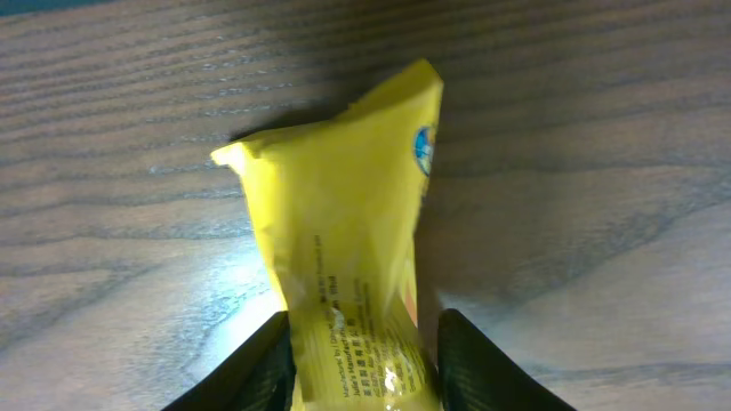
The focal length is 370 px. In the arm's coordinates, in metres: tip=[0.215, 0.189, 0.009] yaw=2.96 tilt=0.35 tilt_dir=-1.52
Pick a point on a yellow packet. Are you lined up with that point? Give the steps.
Yellow packet: at (334, 172)
Going straight down, the gripper lands at: (361, 339)
Offset right in the picture ≈ -0.007 m
Offset up in the picture ≈ 0.042 m
Picture right, in the arm's axes = (cos(yaw), sin(yaw)) = (cos(2.96), sin(2.96)) = (-0.984, 0.181)
Picture up, in the arm's axes = (-sin(yaw), cos(yaw)) = (-0.181, -0.984)
Move = offset right × picture right + offset up × picture up = -0.007 × (-0.984, 0.181) + 0.042 × (-0.181, -0.984) = (-0.001, -0.043) m
Goal = tip + move = (0.215, 0.189) + (-0.001, -0.043) = (0.214, 0.146) m
Distance to move = √((-0.001)² + (-0.043)²) = 0.043 m
Lined up (within 0.02 m)? 0.043 ≥ 0.02, so no
